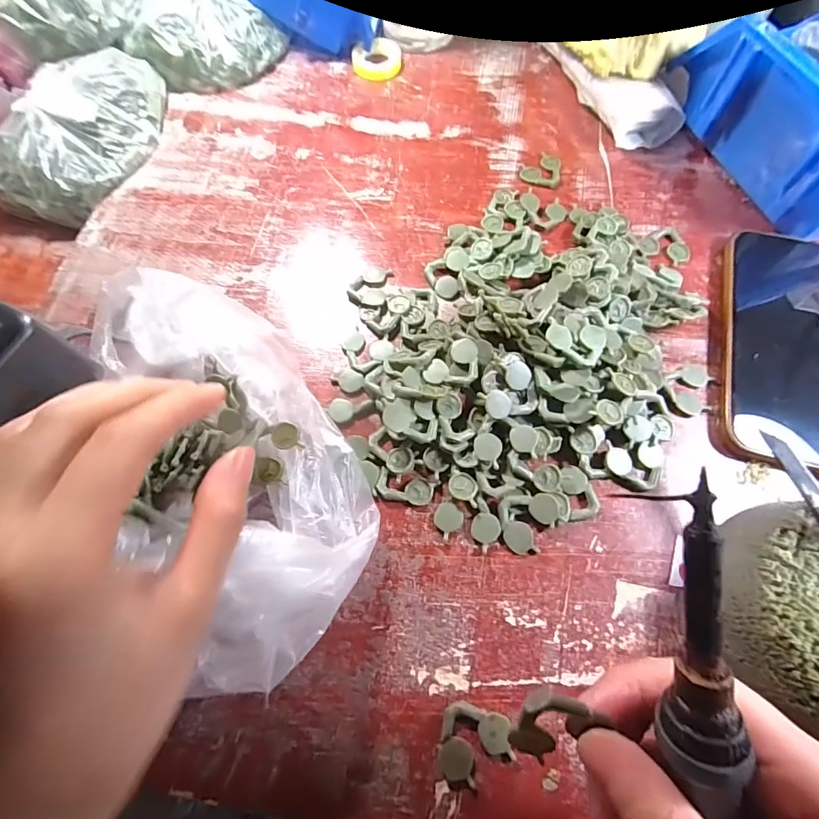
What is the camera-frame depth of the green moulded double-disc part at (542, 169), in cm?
33.5
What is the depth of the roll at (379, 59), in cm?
38.4
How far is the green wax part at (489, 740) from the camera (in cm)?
19.7
